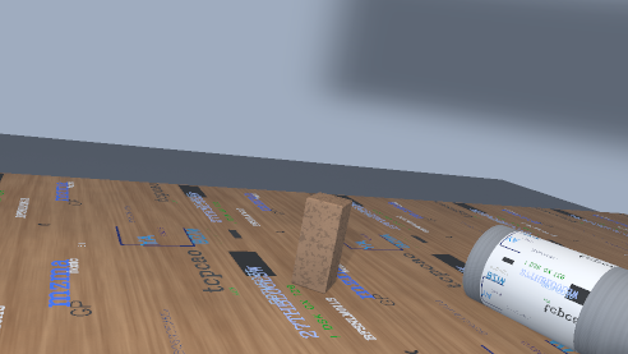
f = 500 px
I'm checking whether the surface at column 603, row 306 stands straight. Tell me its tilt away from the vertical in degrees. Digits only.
24

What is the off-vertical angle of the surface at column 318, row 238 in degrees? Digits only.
0

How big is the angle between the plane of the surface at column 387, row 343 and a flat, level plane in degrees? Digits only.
0

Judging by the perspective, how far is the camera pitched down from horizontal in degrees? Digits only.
11

